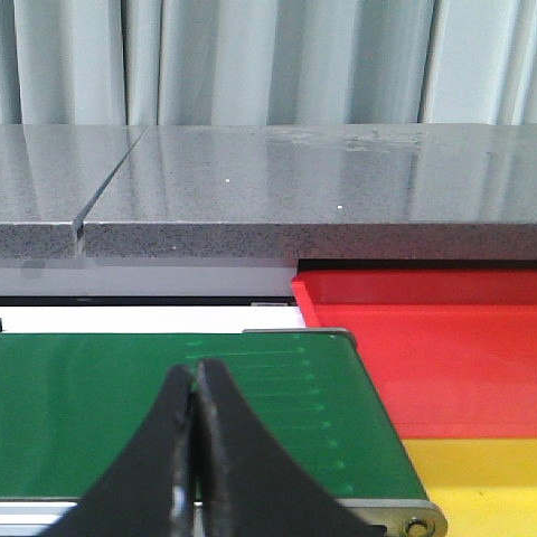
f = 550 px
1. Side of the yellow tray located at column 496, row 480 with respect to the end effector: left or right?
right
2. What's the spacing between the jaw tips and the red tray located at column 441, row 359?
43.0 cm
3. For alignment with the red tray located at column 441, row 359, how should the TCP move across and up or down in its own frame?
21.4 cm right, 18.4 cm down
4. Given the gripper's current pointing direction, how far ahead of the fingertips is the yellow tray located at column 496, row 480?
17.8 cm
